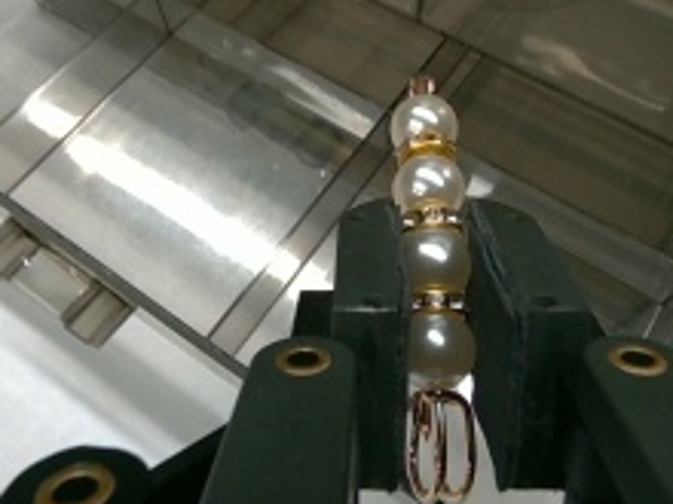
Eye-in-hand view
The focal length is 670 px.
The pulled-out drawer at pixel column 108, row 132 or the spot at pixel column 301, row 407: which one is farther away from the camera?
the pulled-out drawer at pixel column 108, row 132
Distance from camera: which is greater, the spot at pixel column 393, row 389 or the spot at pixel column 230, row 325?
the spot at pixel column 230, row 325
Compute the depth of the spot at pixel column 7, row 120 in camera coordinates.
216 millimeters
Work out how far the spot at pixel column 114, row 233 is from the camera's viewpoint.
196 millimeters
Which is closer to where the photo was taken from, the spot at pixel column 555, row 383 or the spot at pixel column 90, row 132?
the spot at pixel column 555, row 383
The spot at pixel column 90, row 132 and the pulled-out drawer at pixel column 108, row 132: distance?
6 millimeters
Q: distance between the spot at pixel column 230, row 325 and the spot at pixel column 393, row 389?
112 millimeters
